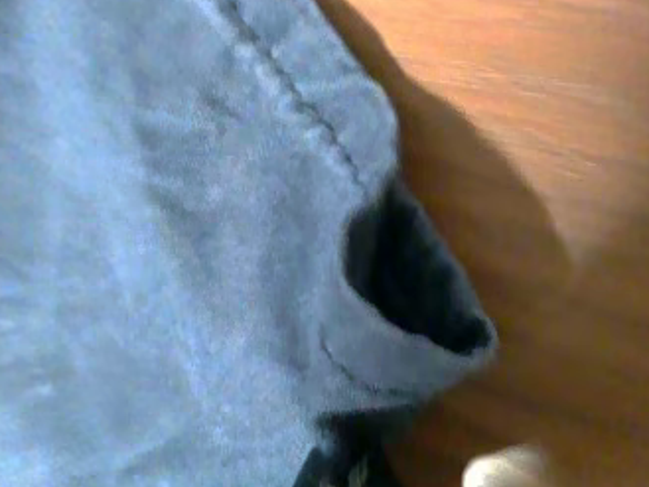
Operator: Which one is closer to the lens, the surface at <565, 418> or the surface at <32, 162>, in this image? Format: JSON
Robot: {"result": "surface at <565, 418>"}
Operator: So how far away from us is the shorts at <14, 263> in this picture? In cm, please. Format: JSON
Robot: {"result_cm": 14.8}
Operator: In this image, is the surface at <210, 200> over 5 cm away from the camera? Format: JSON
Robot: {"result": true}
